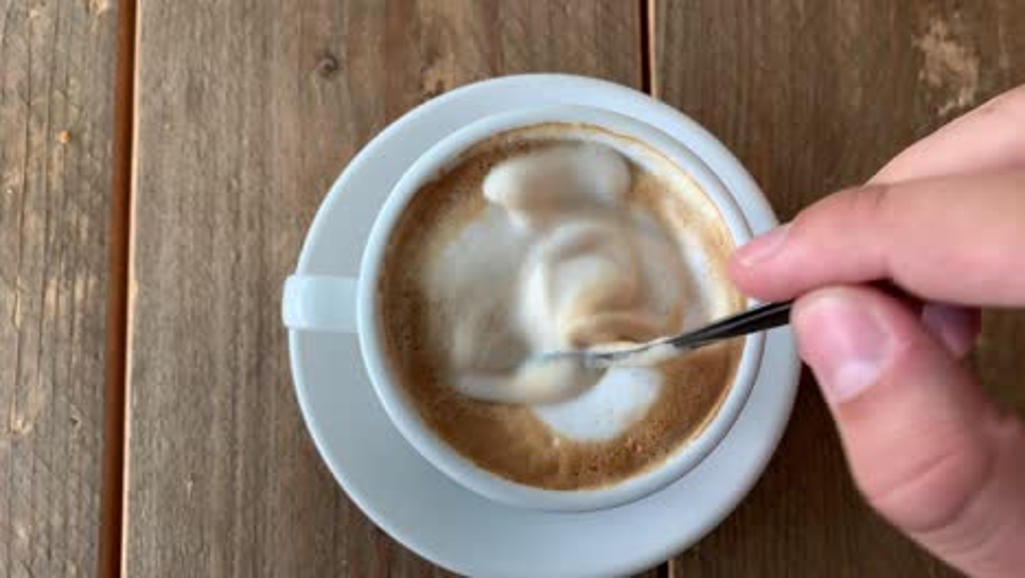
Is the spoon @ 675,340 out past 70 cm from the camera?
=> no
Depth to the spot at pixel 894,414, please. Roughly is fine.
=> 31 cm
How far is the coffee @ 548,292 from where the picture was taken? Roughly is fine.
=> 40 cm
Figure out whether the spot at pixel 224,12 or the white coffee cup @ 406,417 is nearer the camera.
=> the white coffee cup @ 406,417
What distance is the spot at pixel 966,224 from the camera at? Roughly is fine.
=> 31 cm
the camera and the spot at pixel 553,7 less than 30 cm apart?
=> no
